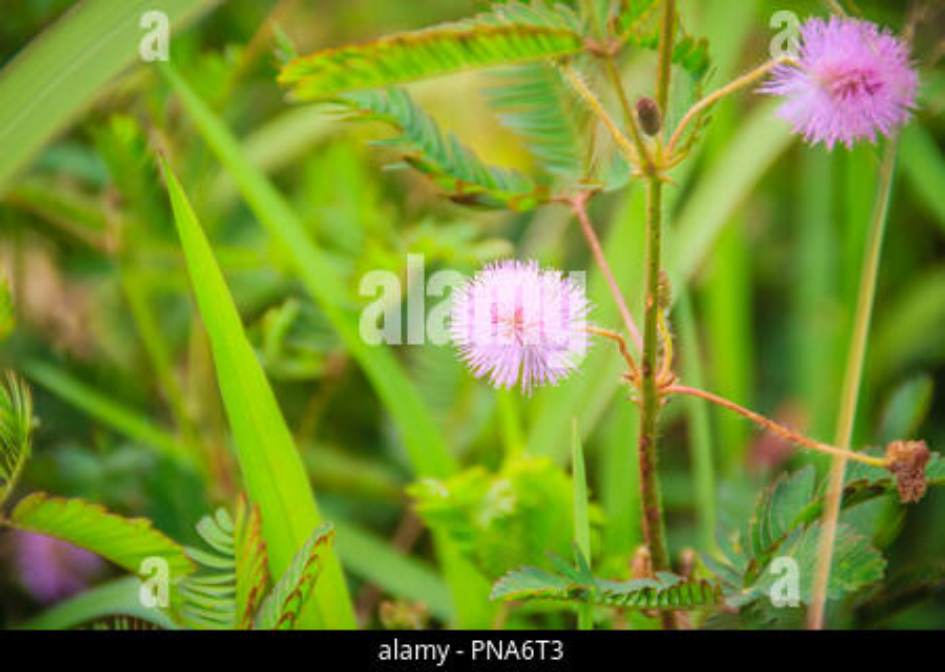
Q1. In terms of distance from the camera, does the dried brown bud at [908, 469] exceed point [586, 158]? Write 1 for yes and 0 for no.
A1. 0

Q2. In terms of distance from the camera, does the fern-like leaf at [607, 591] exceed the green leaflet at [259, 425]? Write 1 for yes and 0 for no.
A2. 0

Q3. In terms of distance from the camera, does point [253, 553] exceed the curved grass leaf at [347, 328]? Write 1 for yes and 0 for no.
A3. 0

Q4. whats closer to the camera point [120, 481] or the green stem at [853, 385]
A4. green stem at [853, 385]

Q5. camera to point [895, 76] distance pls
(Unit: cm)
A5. 15.9

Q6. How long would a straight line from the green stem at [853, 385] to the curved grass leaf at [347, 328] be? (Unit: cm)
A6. 9.3

